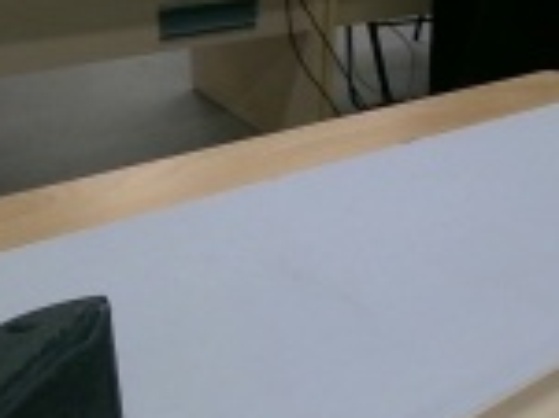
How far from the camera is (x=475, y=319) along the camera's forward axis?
372 mm

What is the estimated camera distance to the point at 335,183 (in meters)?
0.490

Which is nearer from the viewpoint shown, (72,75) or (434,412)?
(434,412)

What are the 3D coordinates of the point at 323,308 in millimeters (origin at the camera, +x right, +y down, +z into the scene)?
(22, 48, 379)

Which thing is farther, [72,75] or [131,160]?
[72,75]

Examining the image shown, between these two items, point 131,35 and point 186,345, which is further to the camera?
point 131,35

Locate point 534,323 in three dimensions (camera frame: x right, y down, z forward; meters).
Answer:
(0.122, 0.055, 0.370)

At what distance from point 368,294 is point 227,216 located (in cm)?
10.3

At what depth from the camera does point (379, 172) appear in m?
0.505

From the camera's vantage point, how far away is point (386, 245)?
42.9 cm

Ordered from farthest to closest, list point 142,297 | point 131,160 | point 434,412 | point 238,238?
point 131,160 → point 238,238 → point 142,297 → point 434,412

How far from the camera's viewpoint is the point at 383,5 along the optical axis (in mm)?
1750

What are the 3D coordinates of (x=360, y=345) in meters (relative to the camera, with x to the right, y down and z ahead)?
(0.037, 0.061, 0.355)

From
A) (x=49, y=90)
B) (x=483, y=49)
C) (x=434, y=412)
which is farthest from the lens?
(x=49, y=90)

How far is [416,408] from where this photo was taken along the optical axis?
0.317 m

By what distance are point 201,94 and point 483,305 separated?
1.836 metres

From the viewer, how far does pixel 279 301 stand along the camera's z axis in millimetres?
385

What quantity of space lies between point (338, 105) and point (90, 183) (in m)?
1.371

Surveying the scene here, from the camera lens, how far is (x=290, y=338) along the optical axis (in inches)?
14.10

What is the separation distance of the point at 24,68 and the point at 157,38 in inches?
9.50

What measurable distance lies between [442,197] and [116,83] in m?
1.824

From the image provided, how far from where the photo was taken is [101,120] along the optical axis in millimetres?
1983

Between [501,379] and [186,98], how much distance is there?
6.116ft
